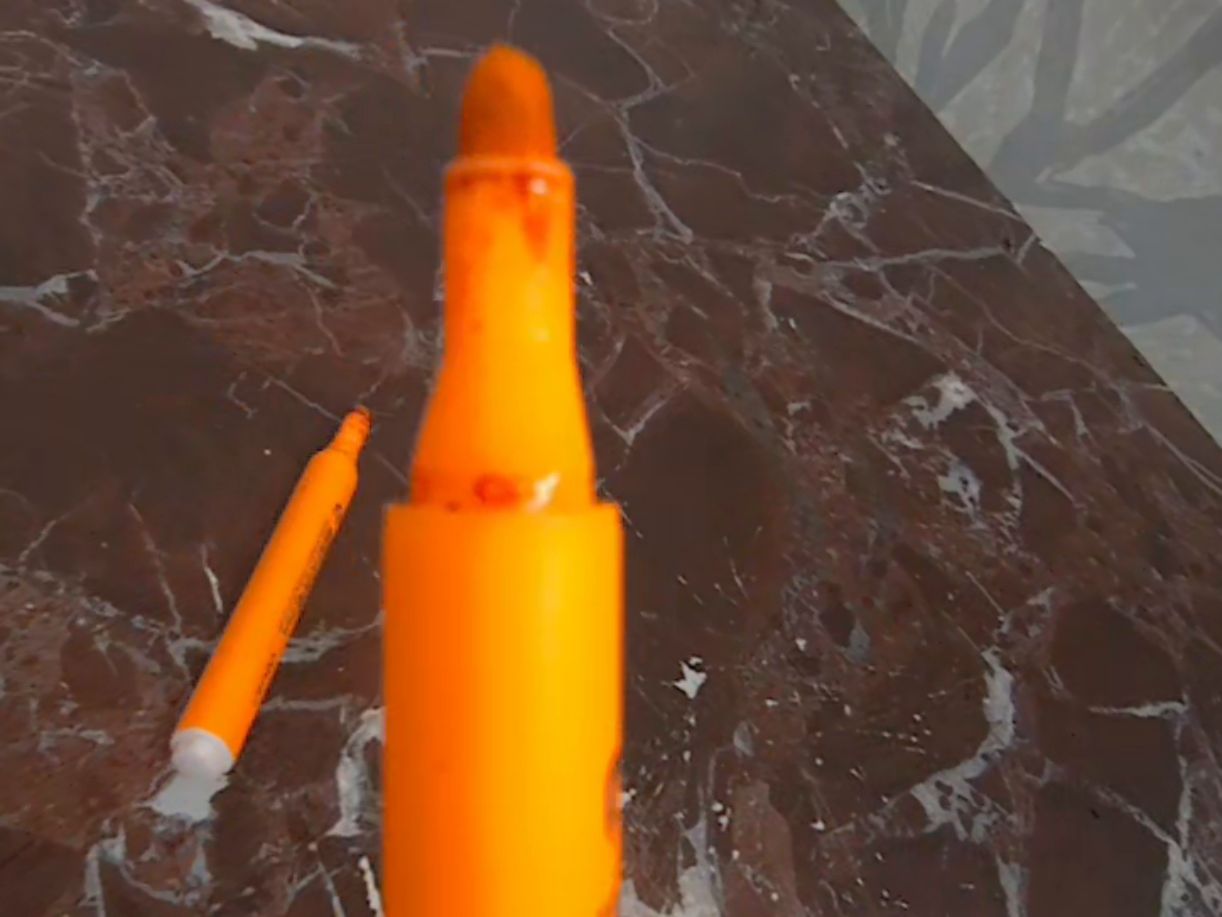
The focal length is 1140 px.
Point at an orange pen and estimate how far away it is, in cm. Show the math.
Location: (508, 542)
Edge pixels: (383, 774), (617, 775)
Size in the image = √((617 − 383)² + (775 − 774)²) = 234 px
Actual size ≈ 1.4 cm
Depth = focal length × actual size ÷ size in the image = 1140 × 1.4 ÷ 234 = 6.8 cm
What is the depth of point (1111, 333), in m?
0.615
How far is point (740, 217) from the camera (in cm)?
52.3
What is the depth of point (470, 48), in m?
0.509
